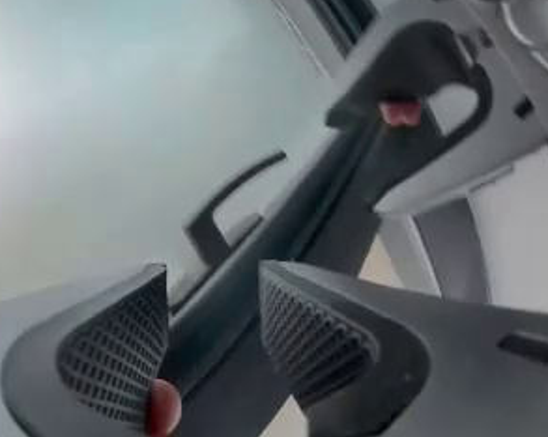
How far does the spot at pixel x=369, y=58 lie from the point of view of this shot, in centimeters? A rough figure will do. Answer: approximately 15 centimeters
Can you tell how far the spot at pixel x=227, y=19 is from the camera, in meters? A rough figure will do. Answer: approximately 0.31 meters
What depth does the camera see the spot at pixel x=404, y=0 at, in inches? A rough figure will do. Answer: approximately 5 inches
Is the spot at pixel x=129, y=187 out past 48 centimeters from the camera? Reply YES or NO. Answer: NO
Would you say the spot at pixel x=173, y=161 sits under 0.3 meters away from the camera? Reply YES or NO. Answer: YES
